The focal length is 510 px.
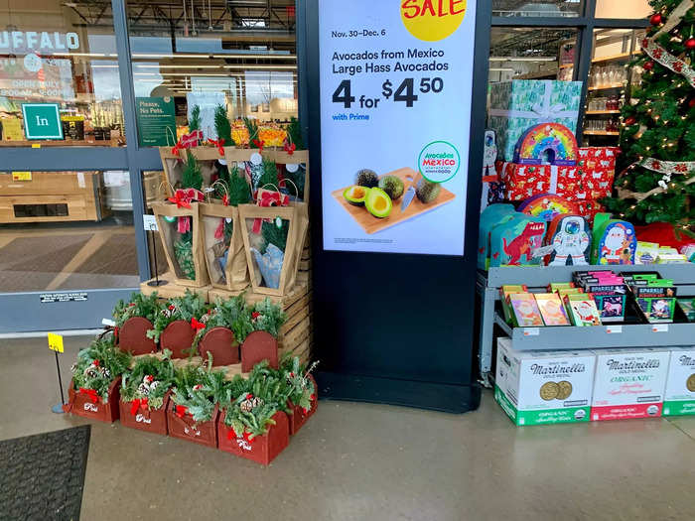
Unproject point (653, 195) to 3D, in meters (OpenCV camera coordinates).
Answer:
(2.00, -0.43, 3.31)

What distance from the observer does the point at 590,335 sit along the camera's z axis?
273 cm

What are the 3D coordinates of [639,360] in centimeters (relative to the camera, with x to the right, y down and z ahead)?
(154, 53, 268)

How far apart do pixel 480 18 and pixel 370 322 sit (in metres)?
1.62

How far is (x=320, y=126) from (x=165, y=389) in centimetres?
154

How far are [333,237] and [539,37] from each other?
292 centimetres

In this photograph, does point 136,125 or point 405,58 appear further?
point 136,125

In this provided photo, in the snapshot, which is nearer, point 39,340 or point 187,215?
point 187,215

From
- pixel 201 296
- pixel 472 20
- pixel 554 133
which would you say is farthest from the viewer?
pixel 554 133

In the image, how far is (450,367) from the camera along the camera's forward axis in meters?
2.82

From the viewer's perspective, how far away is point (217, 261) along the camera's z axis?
2867 mm

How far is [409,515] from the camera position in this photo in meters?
2.04

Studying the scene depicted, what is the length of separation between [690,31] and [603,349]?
2013 mm

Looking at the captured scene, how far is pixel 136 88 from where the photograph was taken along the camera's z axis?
365cm

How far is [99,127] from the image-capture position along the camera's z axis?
12.2ft

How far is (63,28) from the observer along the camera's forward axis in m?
3.65

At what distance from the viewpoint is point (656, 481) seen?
225 cm

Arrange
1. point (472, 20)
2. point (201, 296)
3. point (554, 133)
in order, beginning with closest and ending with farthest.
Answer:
1. point (472, 20)
2. point (201, 296)
3. point (554, 133)

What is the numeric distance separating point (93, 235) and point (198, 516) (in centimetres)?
288

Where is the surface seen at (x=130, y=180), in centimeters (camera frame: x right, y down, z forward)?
(-160, -59, 376)

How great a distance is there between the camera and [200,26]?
13.4 feet

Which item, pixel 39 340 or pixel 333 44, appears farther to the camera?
pixel 39 340

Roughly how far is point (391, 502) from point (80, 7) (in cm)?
382
